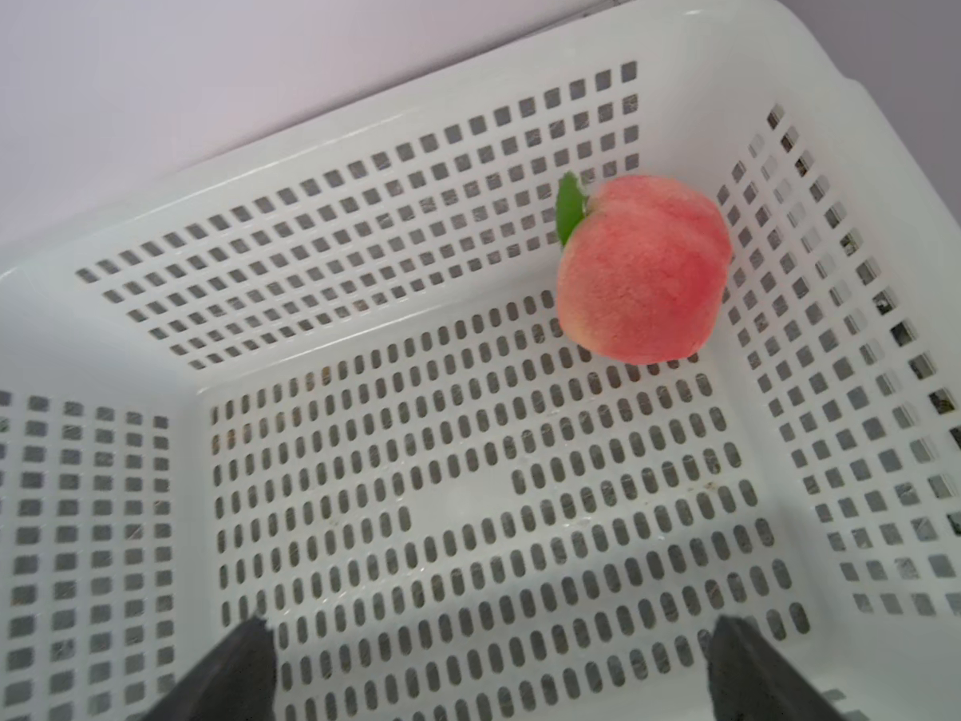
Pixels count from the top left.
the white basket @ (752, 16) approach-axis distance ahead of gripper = 153 millimetres.
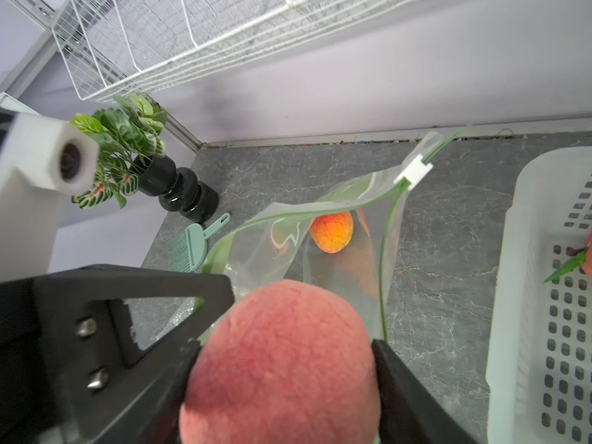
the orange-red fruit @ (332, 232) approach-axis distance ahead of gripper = 232 millimetres.
